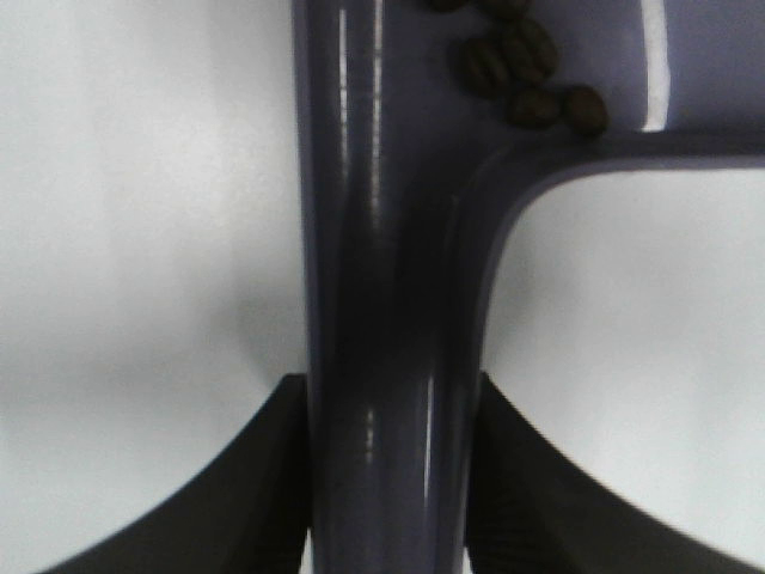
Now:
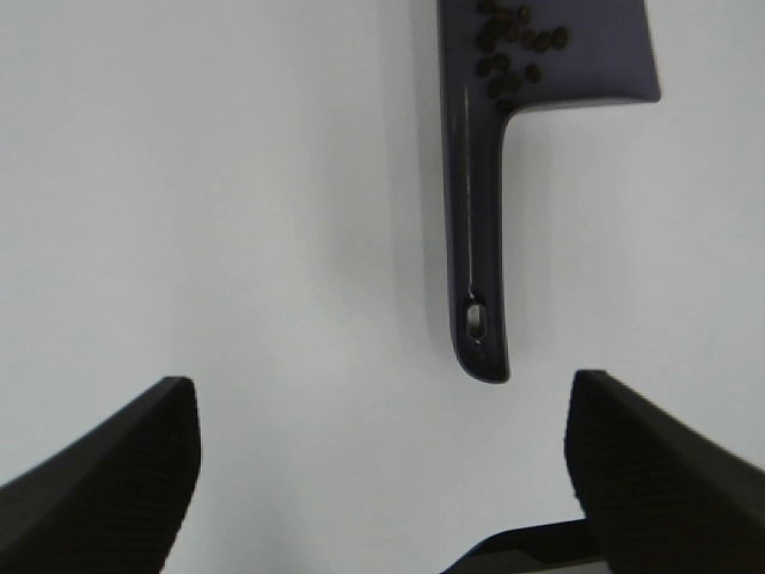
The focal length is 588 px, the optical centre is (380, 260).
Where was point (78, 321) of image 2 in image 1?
out of view
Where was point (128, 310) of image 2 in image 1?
out of view
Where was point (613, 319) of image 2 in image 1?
out of view
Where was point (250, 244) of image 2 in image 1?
out of view
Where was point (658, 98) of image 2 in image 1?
out of view
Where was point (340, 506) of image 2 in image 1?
out of view
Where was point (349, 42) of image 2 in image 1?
out of view
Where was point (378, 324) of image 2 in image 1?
out of view
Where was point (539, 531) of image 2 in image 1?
out of view
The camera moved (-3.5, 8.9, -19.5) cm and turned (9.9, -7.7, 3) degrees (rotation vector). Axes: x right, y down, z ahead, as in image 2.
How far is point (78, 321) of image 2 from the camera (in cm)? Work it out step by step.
In image 1: out of view, so can't triangulate
Depth ~ 33.3 cm
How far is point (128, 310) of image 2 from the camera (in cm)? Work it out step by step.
In image 1: out of view, so can't triangulate
Depth ~ 33.1 cm
